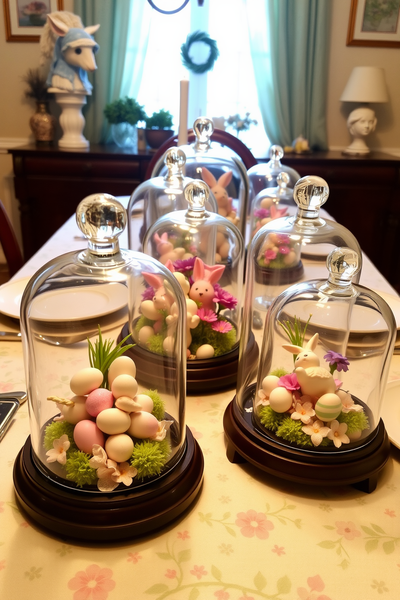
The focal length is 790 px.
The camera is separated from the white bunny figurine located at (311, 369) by 32.8 inches.
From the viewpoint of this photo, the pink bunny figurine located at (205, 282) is 37.6 inches away.
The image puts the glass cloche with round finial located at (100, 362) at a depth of 32.7 inches.
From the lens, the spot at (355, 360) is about 34.6 inches away.
